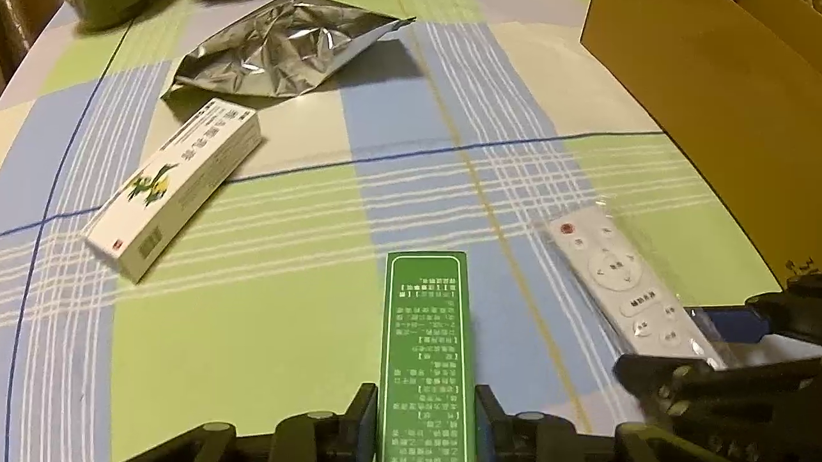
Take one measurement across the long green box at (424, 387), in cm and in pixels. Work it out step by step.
Physical size ≈ 2.9 cm
Endpoints: (379, 387), (474, 389)
Size in pixels = √((474 − 379)² + (389 − 387)²) = 95 px
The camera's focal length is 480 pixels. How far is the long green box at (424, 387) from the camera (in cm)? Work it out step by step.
Depth = focal length × physical size ÷ size in pixels = 480 × 2.9 ÷ 95 = 14.7 cm
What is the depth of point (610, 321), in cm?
23.0
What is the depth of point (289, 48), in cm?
28.9
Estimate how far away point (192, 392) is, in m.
0.194
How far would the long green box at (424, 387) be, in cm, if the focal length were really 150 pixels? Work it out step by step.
Depth = focal length × physical size ÷ size in pixels = 150 × 2.9 ÷ 95 = 4.6 cm
